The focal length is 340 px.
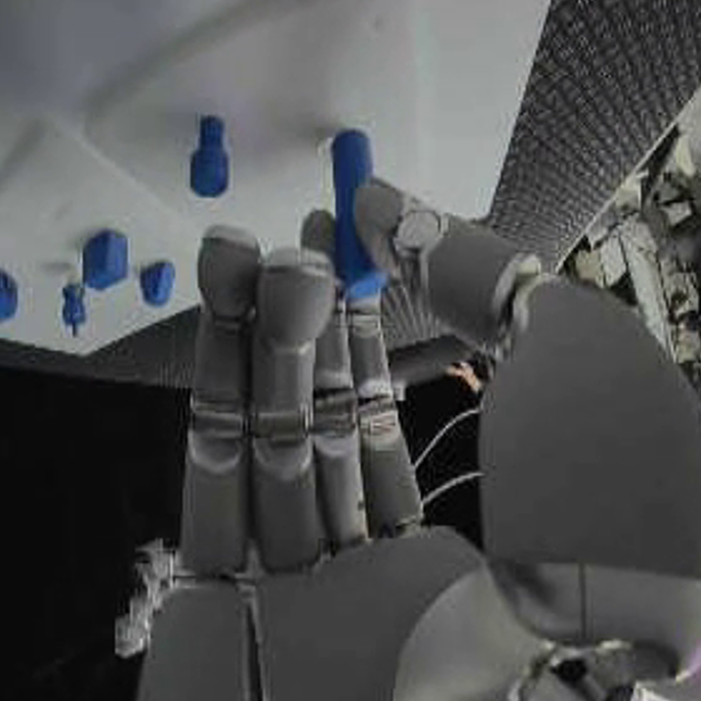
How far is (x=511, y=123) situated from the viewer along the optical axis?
130 mm

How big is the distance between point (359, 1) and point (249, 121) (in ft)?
0.167

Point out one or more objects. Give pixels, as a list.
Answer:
- blue peg [346, 204]

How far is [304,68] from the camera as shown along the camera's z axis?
0.302ft

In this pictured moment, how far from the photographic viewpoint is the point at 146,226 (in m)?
0.147

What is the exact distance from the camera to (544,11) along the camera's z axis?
0.252 ft

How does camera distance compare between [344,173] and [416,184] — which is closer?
[344,173]

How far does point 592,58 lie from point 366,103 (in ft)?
0.326

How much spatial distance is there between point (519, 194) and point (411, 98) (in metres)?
0.124

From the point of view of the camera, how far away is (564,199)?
0.678 feet

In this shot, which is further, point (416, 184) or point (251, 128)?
point (416, 184)

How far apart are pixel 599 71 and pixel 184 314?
1.020 ft

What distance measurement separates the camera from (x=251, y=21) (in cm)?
7.5

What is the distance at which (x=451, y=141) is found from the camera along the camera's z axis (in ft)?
0.456

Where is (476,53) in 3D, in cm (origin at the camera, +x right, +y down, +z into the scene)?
(4.1, -8.6, 9.6)

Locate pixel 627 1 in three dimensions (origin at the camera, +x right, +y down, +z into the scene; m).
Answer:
(0.094, -0.105, 0.067)

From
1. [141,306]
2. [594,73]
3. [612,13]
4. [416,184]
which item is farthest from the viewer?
[141,306]

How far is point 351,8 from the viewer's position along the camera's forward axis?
7.6cm
